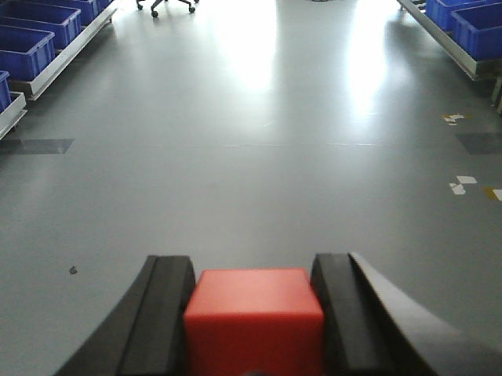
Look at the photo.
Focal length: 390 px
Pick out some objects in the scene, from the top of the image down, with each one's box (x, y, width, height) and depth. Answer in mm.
- blue plastic bin: [0, 2, 82, 47], 2365 mm
- blue plastic bin: [453, 3, 49, 57], 1987 mm
- blue plastic bin: [0, 25, 55, 56], 1977 mm
- blue plastic bin: [0, 70, 12, 43], 1806 mm

